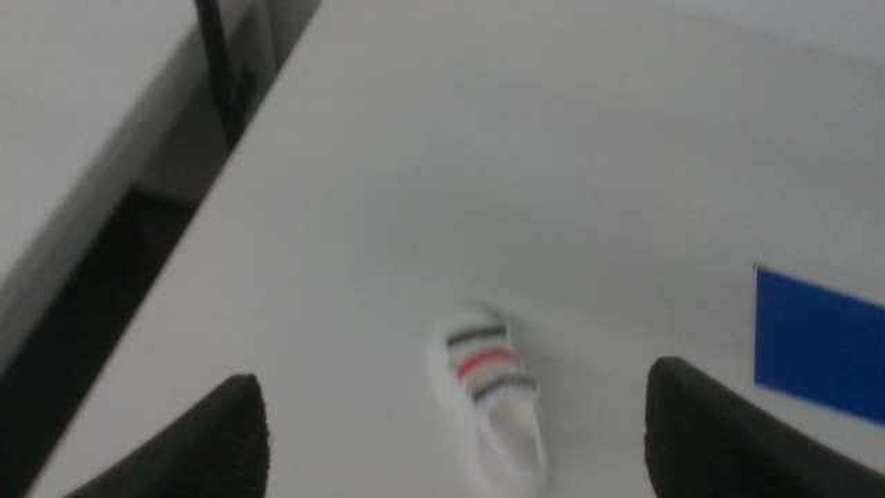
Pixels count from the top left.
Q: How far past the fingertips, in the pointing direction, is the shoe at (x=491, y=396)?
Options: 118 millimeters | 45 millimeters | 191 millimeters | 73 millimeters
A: 191 millimeters
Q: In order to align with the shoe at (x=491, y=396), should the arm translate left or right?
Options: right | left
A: right
